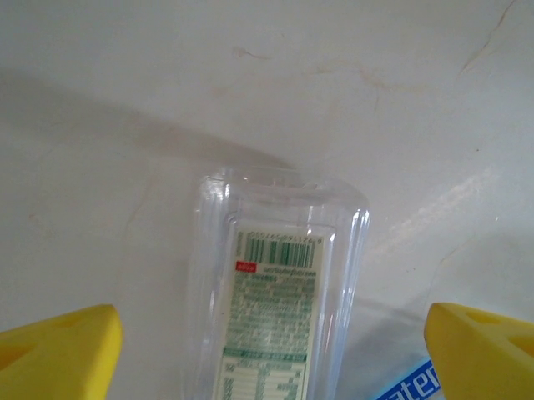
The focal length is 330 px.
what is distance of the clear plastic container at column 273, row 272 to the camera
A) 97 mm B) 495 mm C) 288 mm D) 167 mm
A)
